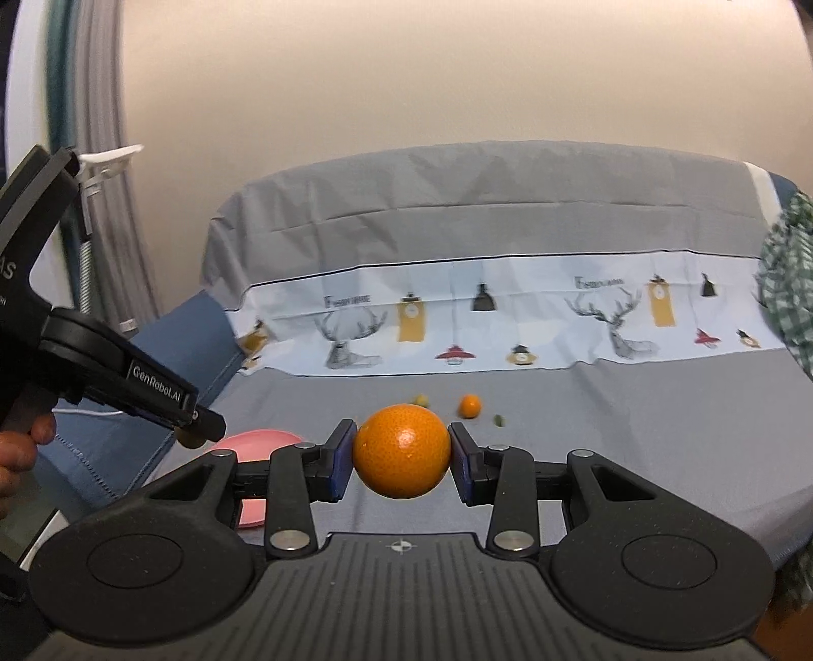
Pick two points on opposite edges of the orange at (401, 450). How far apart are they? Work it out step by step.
Actual span ≈ 3.3 cm
Edge pixels: (401, 403), (401, 498)
Span in the image = 498 - 403 = 95 px
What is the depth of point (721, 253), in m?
0.75
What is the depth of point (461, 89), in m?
0.83
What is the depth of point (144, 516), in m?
0.06
